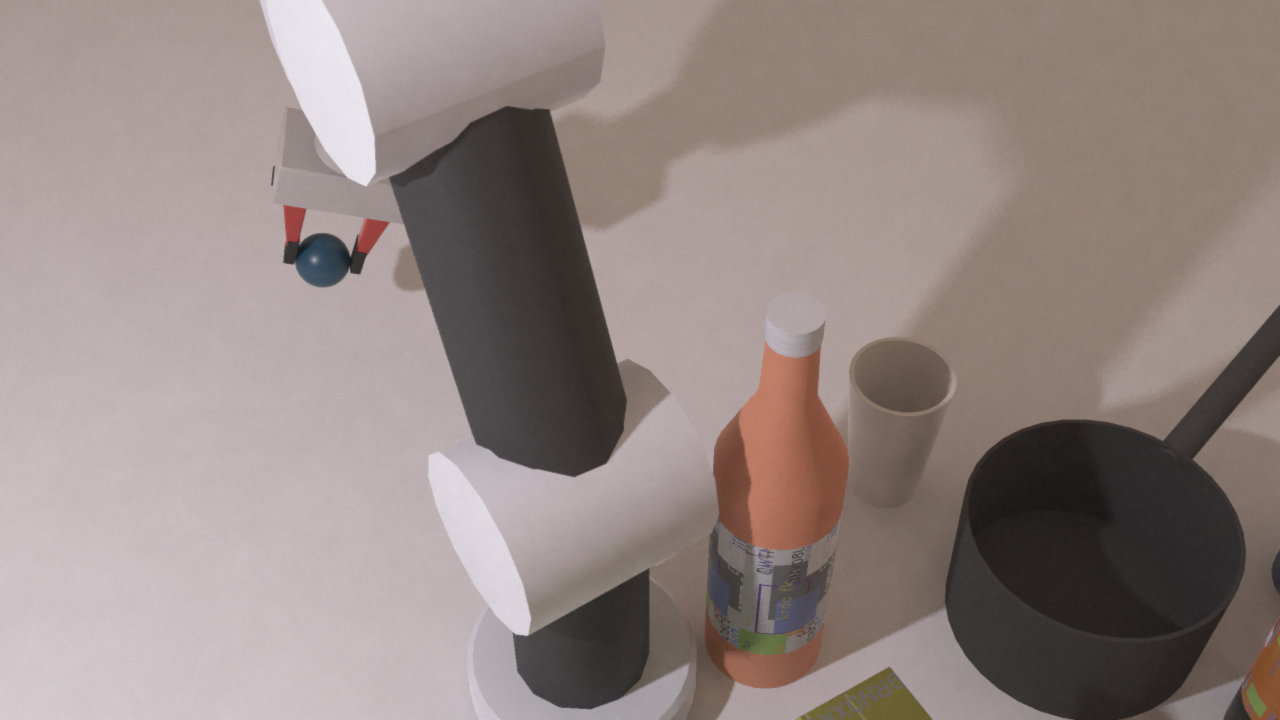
Query: Which is the more faraway one, the bottle @ (776, 510) or the pot @ (1100, 555)?
Result: That's the pot.
Query: Can you tell how far the spot at pixel (1084, 501) is from the camera?
Result: 1.02 m from the camera.
Query: Could you work out the distance between the bottle @ (776, 510) and the pot @ (1100, 555)?
Result: 0.32 m
